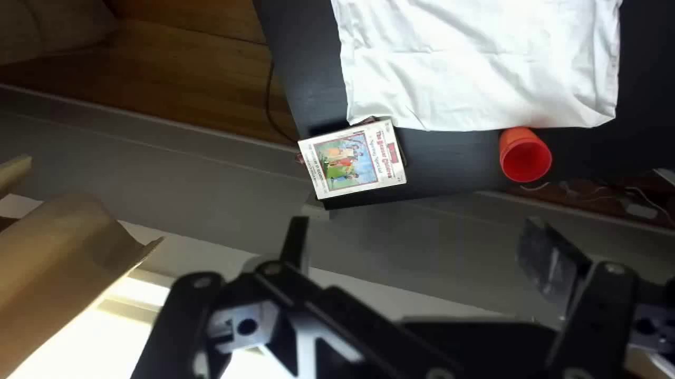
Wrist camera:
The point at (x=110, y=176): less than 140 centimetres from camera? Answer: yep
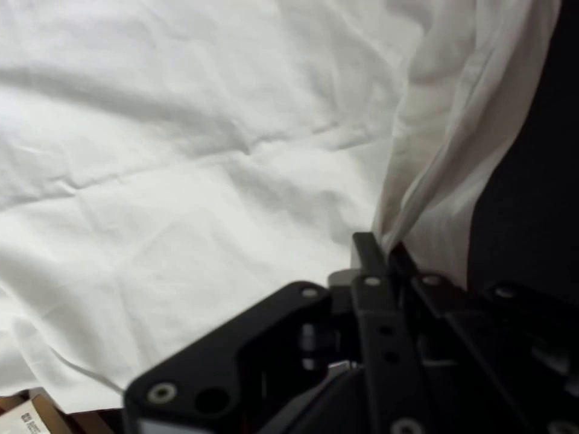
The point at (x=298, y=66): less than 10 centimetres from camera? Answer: nope
